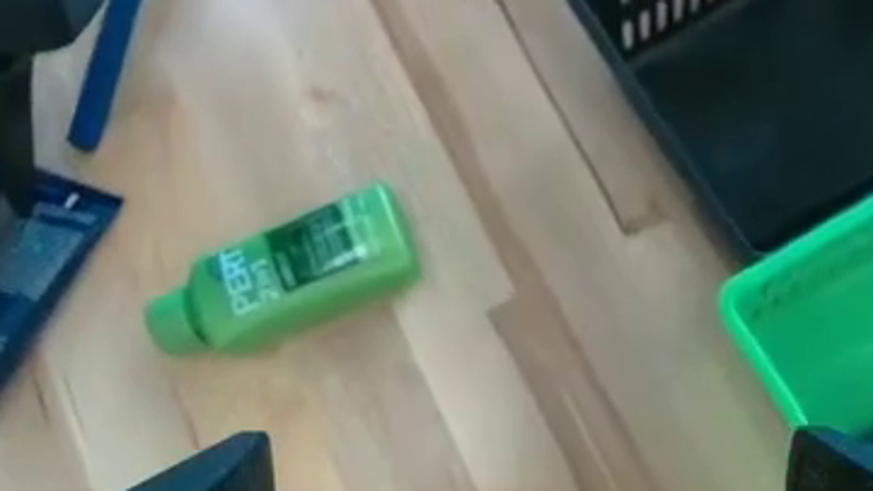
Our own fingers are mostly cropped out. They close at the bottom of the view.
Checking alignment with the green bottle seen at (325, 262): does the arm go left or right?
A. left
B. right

A. left

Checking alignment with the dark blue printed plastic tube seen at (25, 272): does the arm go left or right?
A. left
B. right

A. left

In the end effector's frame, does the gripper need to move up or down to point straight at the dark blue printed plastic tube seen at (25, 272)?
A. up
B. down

B. down

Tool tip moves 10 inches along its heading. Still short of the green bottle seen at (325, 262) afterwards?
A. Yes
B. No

B. No

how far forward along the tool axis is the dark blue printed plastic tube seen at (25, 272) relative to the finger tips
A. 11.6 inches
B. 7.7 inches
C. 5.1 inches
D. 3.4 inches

B. 7.7 inches

